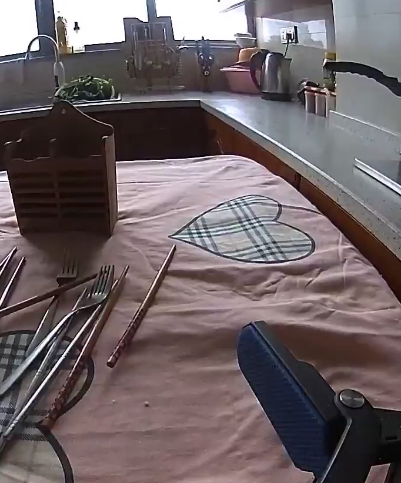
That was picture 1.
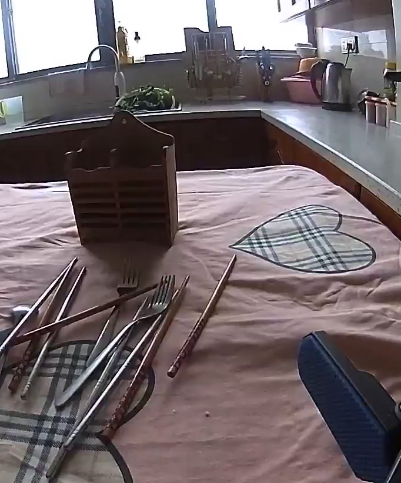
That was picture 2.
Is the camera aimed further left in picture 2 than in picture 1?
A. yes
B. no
A
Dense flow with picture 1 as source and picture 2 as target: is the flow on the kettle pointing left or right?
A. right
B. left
A
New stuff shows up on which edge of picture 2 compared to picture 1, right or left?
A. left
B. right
A
